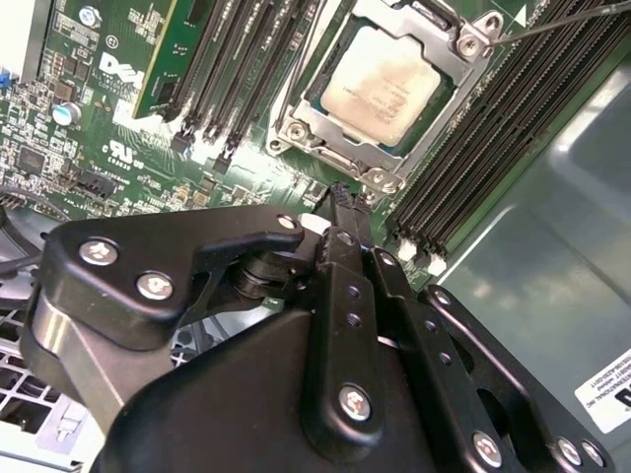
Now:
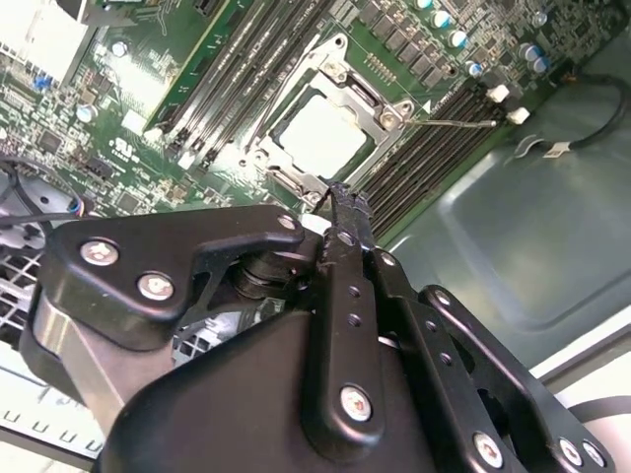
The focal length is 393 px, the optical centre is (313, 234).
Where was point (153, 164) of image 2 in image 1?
[161, 167]
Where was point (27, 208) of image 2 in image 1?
[20, 248]
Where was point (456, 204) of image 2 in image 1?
[576, 150]
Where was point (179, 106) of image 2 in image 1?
[180, 80]
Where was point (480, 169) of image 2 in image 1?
[605, 97]
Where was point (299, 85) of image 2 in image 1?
[336, 19]
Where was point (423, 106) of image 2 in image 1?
[516, 18]
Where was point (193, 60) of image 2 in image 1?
[185, 1]
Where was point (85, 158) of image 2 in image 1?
[77, 174]
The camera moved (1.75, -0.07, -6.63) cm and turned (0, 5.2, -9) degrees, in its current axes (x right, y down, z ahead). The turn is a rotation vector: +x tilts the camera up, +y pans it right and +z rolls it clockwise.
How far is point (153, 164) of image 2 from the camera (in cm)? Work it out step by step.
Same point in image 1: (161, 167)
Lens distortion: small
With the camera's turn undone = (161, 167) rotated by (0, -5.2, 9) degrees = (132, 138)
Shift in y = 138 − 164 = -26 px
Pixels from centre = 138 − 234 = -96 px
Depth = (focal length × move down − pixels from centre × move ahead) / shift = (393 × (-0.07) − (-96) × (-6.63)) / (-26) = (-27.51 − 636.48) / (-26) = -663.99 / (-26) = 25.5 cm
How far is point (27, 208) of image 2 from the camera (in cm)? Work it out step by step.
Same point in image 1: (20, 248)
Lens distortion: small
With the camera's turn undone = (20, 248) rotated by (0, -5.2, 9) degrees = (-38, 197)
Shift in x = -38 − 27 = -65 px
Pixels from centre = -38 − 313 = -351 px
Depth = (focal length × move right − pixels from centre × move ahead) / shift = (393 × 1.75 − (-351) × (-6.63)) / (-65) = (687.75 − 2327.13) / (-65) = -1639.38 / (-65) = 25.2 cm
